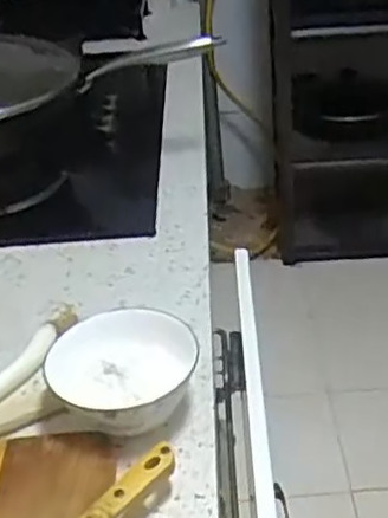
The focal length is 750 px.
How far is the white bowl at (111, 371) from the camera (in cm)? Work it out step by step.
Endpoints: (43, 366), (196, 366)
True span ~ 14.6 cm
Apparent span = 196 - 43 = 153 px
Depth = focal length * true span / apparent span = 750 * 14.6 / 153 = 71.6 cm
